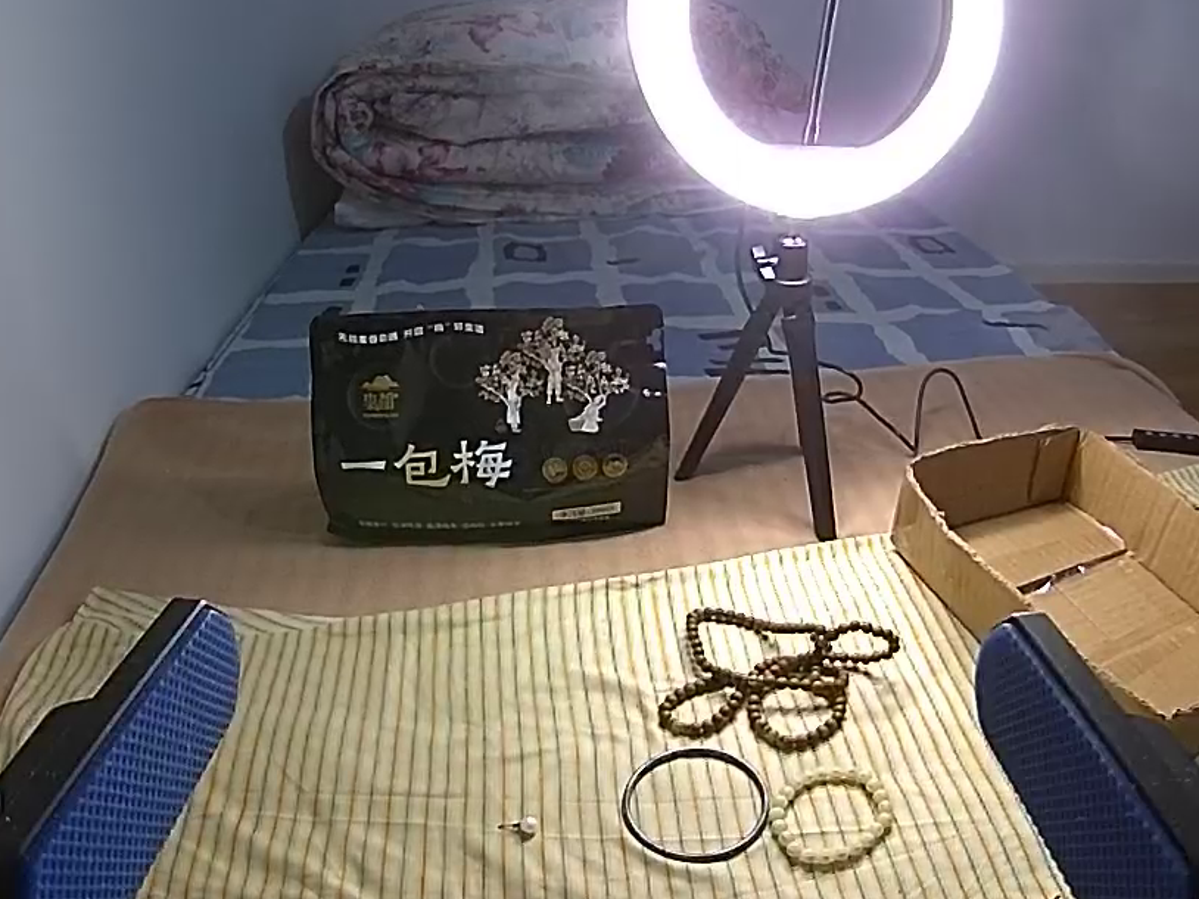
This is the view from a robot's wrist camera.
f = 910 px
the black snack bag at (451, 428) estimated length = 23.4cm
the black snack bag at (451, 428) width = 15.2cm
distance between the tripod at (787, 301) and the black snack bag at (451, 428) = 23.5cm
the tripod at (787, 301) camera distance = 59.3cm
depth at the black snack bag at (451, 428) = 58.4cm
